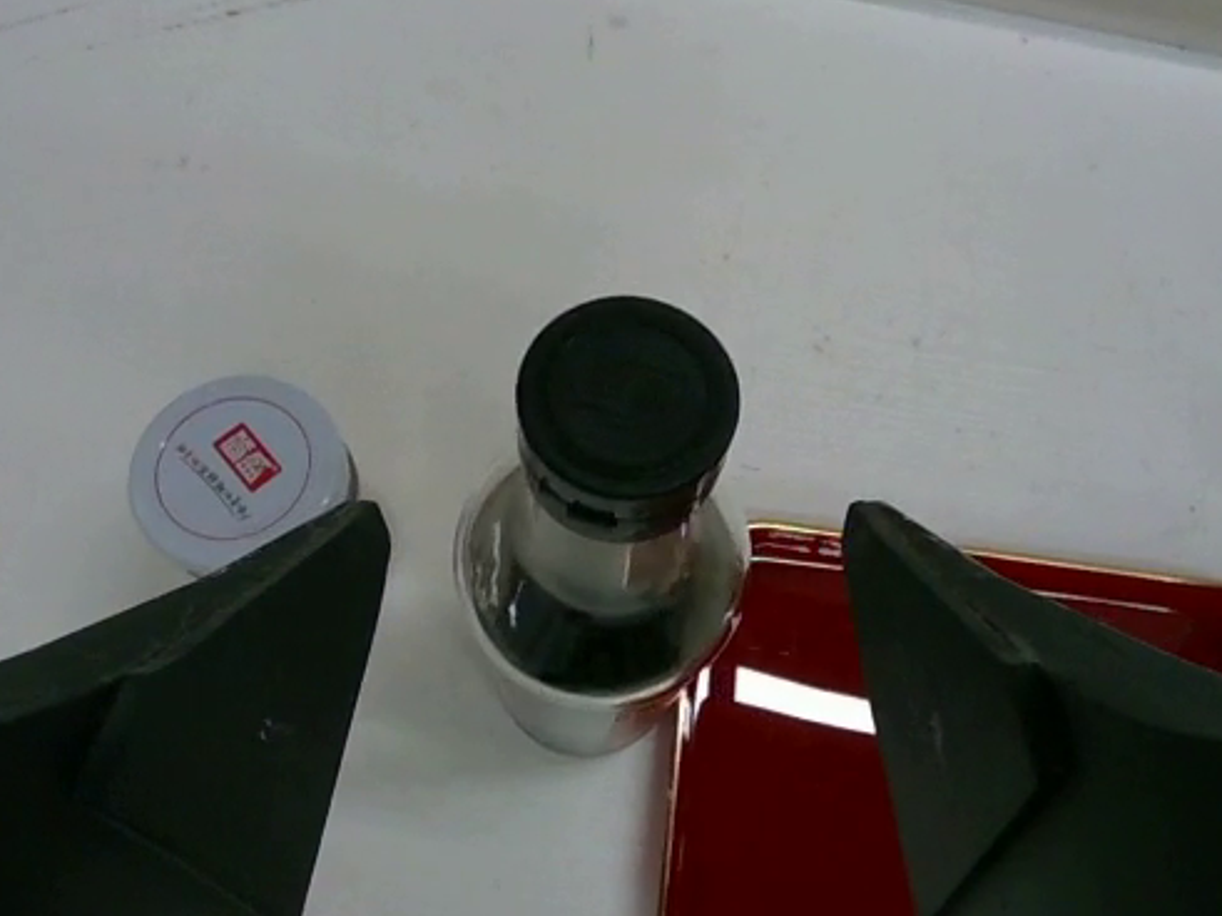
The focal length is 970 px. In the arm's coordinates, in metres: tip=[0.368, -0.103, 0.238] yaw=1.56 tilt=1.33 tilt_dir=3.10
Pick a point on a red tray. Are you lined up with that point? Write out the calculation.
Red tray: at (785, 907)
Spot straight below the gripper: (610, 525)
Error right in the picture ≈ 0.079 m
Error up in the picture ≈ -0.058 m
Picture right, in the arm's axes = (cos(yaw), sin(yaw)) = (cos(1.56), sin(1.56)) = (0.011, 1.000)
Picture up, in the arm's axes = (-sin(yaw), cos(yaw)) = (-1.000, 0.011)
Move = error right × picture right + error up × picture up = 0.079 × (0.011, 1.000) + (-0.058) × (-1.000, 0.011) = (0.059, 0.078) m
New position = tip + move = (0.368, -0.103) + (0.059, 0.078) = (0.427, -0.025) m
Length of the move = √(0.059² + 0.078²) = 0.098 m
Lined up (within 0.02 m)? 0.098 ≥ 0.02, so no
